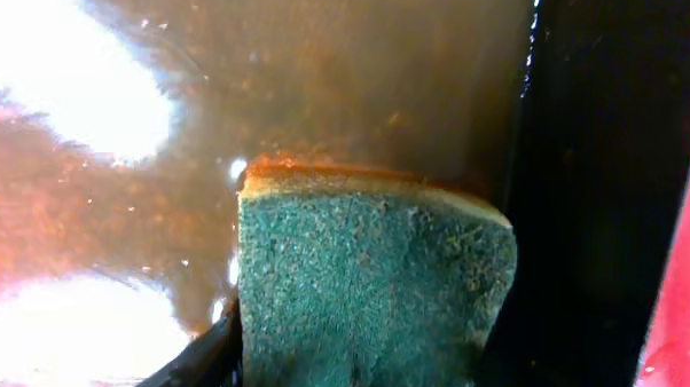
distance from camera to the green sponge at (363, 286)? ~7.3 centimeters
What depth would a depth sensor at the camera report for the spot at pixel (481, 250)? ~7.2 centimeters
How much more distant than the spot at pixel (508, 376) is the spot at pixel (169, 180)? ~2.7 centimeters
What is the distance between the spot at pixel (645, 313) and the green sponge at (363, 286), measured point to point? ~4.9 centimeters
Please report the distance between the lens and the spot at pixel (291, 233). ~7.1 centimeters
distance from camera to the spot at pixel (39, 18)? ~7.5 centimeters
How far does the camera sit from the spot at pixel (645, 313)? ~6.1 centimeters
